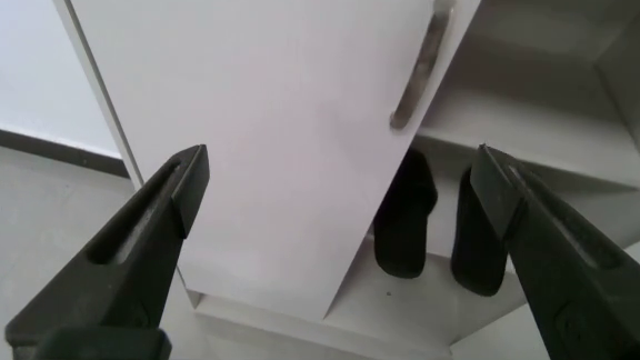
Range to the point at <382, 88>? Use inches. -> 10.8
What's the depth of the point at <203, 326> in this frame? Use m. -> 0.787
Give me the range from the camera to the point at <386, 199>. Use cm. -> 55.8
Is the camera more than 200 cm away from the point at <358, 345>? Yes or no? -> no
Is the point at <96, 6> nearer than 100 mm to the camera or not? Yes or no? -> no
